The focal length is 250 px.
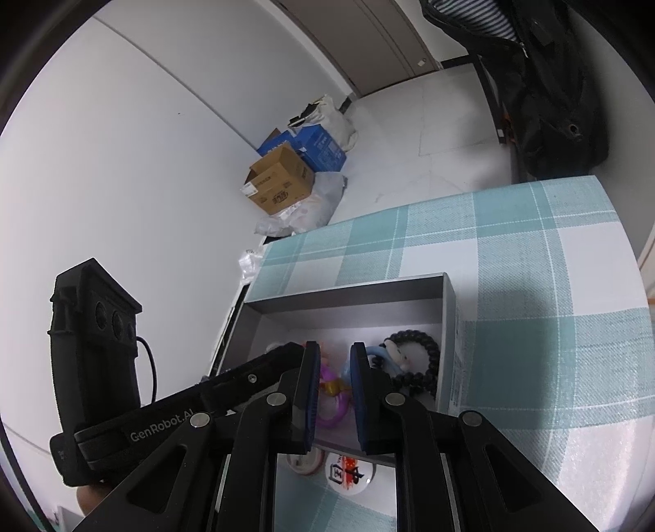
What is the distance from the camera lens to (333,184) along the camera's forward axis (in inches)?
43.16

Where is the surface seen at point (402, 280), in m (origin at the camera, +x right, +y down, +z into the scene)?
(0.037, -0.002, 0.135)

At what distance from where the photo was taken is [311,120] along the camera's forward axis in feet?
3.846

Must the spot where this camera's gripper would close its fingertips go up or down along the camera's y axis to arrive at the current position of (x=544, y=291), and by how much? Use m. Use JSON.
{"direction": "up", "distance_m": 0.031}

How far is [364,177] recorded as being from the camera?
1122 millimetres

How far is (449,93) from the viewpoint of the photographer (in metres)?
1.120

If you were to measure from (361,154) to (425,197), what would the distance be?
2.031ft

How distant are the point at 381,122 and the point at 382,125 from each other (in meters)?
0.057

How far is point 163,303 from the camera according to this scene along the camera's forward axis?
82.4 cm

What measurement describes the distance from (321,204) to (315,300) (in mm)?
931

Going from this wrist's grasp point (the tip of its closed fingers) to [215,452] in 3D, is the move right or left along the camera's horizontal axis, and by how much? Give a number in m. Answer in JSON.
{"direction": "left", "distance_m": 0.038}

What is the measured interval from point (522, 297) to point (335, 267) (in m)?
0.184

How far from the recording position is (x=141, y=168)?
714 mm

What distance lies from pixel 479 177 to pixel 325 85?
1738 mm

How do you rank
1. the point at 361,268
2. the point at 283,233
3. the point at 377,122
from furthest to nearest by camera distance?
the point at 377,122 > the point at 283,233 > the point at 361,268

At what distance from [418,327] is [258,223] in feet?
3.736

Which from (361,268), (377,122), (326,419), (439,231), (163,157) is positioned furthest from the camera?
(377,122)

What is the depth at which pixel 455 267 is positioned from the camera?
185 mm

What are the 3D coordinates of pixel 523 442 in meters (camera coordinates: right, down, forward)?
(0.110, 0.092, 0.093)

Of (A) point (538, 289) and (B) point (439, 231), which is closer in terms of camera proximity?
(A) point (538, 289)

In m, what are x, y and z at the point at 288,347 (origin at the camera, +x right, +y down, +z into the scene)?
(-0.027, 0.038, 0.148)

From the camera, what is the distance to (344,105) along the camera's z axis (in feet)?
6.178

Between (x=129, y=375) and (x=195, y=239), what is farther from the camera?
(x=195, y=239)

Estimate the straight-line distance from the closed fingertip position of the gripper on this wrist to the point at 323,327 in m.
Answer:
0.099

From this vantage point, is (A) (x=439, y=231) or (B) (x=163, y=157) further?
(B) (x=163, y=157)

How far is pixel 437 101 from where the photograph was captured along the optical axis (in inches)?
44.89

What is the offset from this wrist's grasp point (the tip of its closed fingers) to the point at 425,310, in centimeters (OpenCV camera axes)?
(5.8, -1.9, 2.6)
